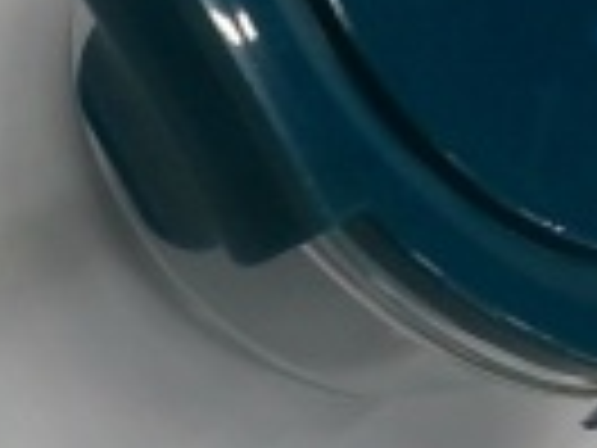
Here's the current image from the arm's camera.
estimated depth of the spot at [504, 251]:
15 cm
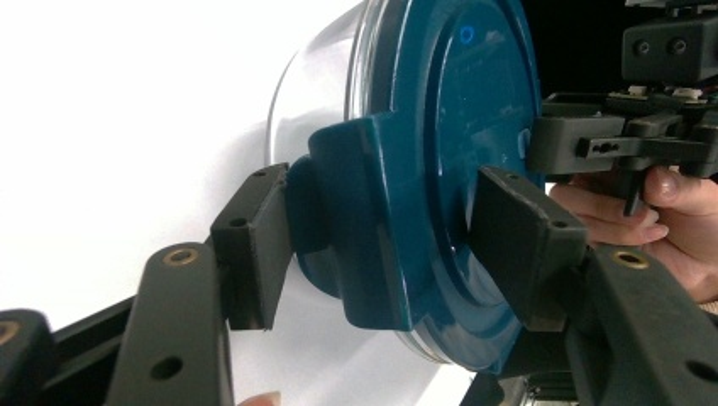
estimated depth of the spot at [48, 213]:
11 cm
